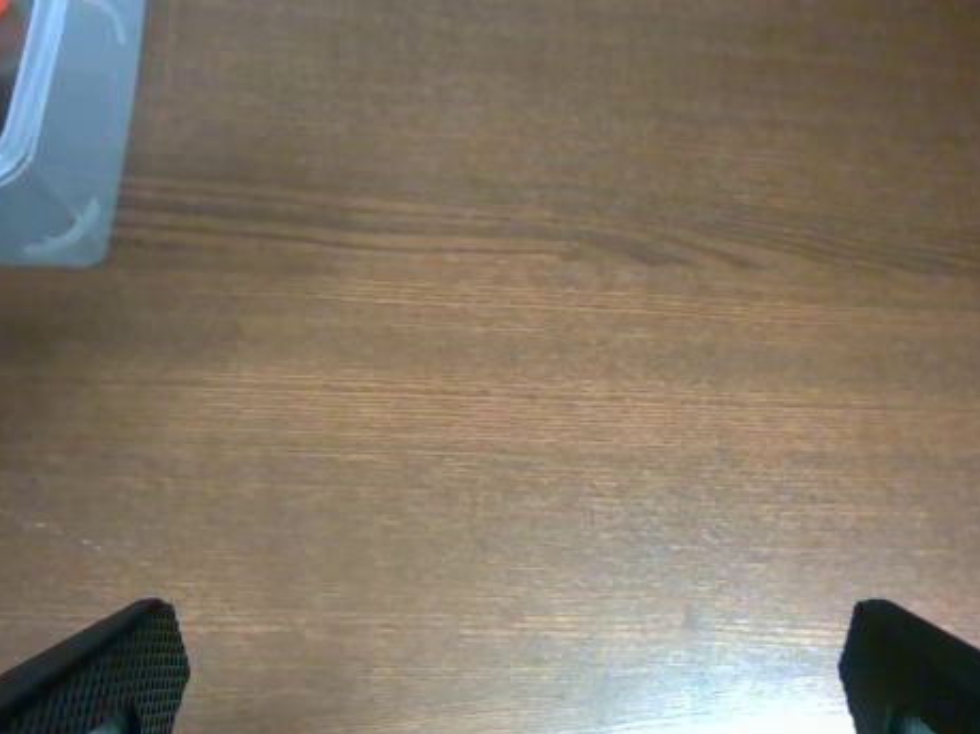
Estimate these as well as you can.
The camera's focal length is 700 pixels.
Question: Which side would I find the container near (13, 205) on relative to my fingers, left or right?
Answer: Left

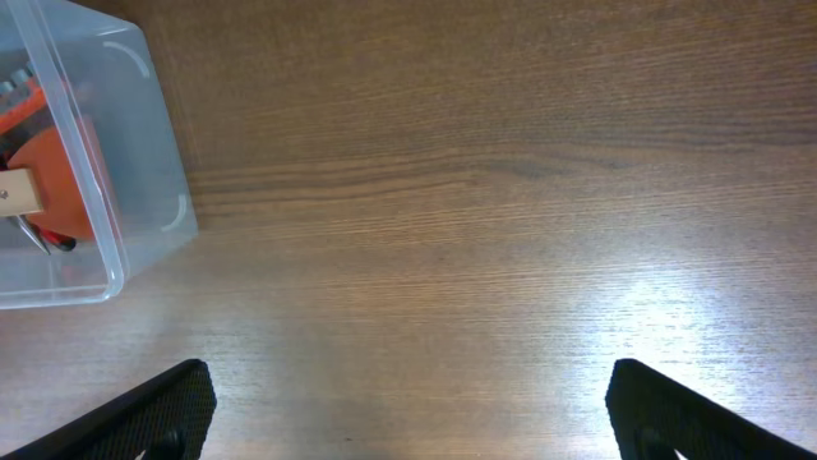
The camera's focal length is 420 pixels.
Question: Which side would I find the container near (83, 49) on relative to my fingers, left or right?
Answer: Left

